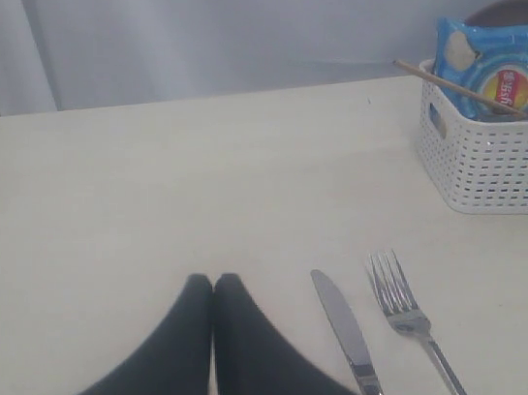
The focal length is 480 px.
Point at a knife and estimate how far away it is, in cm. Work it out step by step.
Position in the image: (350, 334)
Edge pixels: (339, 342), (361, 332)
Size in the image = √((361 - 339)² + (342 - 332)²) = 24 px
True size ≈ 1.7 cm
Depth = focal length × true size / size in the image = 480 × 1.7 / 24 = 34.0 cm
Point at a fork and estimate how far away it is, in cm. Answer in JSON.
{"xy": [417, 323], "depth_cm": 32.2}
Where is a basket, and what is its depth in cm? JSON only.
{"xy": [479, 158], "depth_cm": 38.6}
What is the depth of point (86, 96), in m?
0.831
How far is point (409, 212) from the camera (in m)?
0.427
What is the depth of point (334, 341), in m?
0.320
